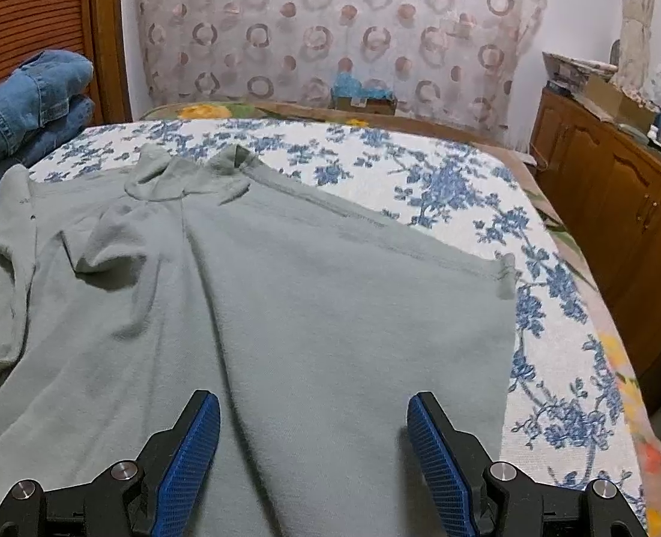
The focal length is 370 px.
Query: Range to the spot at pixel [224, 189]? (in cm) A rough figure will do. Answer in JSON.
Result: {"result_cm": 23}
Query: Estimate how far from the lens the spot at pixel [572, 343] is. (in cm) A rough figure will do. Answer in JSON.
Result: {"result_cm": 16}
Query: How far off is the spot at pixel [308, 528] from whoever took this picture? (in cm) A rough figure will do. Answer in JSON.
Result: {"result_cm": 8}
